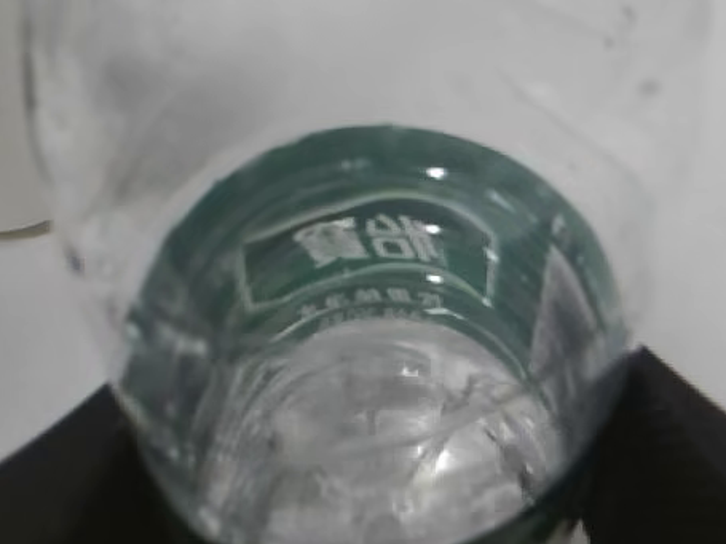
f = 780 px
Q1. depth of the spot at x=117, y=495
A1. ~8.6 cm

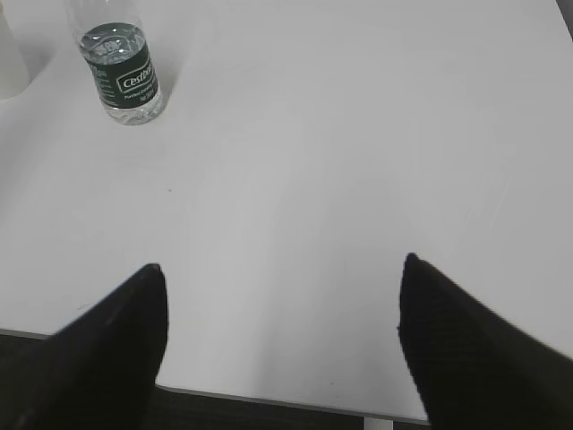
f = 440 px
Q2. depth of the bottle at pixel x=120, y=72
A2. ~39.0 cm

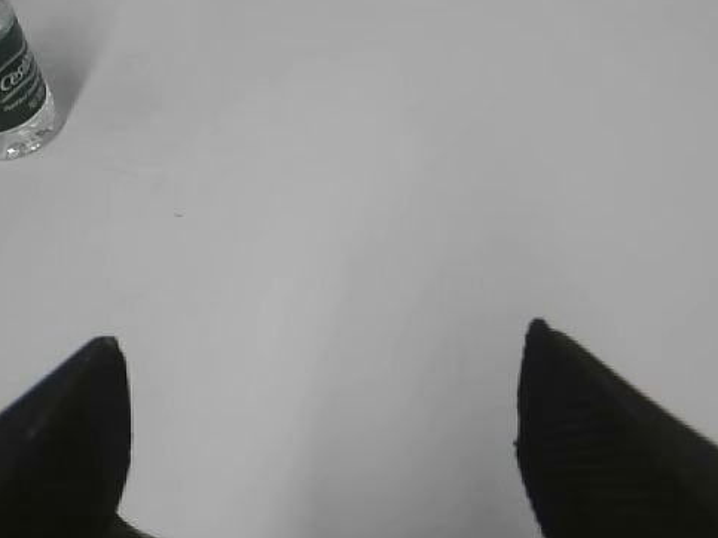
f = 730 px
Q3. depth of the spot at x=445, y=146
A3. ~43.2 cm

